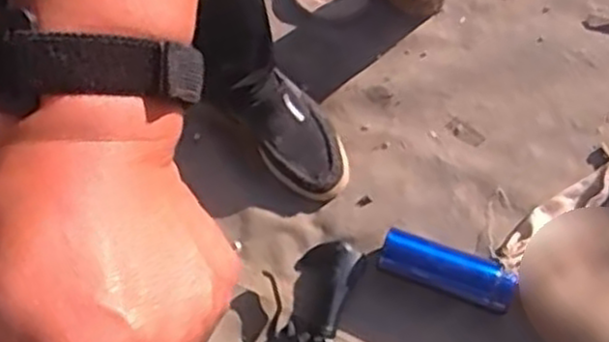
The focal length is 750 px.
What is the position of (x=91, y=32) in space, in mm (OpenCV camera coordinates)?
(-72, -48, 272)

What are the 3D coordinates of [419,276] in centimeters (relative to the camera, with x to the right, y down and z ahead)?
(14.7, 13.5, 94.5)

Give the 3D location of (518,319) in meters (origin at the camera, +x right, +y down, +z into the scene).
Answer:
(0.269, 0.188, 0.914)

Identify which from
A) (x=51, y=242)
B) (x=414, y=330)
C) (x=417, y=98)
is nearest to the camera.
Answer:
(x=51, y=242)

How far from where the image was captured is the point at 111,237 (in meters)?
0.27

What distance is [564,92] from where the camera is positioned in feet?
3.43

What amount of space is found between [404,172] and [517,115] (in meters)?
0.18

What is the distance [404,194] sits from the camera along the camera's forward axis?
1010mm

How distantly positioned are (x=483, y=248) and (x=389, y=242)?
0.13 m

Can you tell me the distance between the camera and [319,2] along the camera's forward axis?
3.670 ft

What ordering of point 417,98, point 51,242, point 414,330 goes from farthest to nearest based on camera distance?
point 417,98 > point 414,330 > point 51,242

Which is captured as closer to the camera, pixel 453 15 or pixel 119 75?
pixel 119 75

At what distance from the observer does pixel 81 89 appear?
270 millimetres

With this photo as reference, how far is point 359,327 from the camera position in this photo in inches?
37.43

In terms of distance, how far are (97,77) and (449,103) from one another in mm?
827

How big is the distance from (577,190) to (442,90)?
0.787 feet

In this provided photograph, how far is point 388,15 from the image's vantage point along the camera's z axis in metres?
1.10

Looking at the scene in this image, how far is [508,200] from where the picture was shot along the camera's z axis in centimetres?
98.2

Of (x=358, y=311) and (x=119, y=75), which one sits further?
(x=358, y=311)

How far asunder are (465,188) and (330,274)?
8.55 inches

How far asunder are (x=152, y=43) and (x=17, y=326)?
0.10m

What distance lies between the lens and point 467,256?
3.045ft

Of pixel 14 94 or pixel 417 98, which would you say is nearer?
pixel 14 94
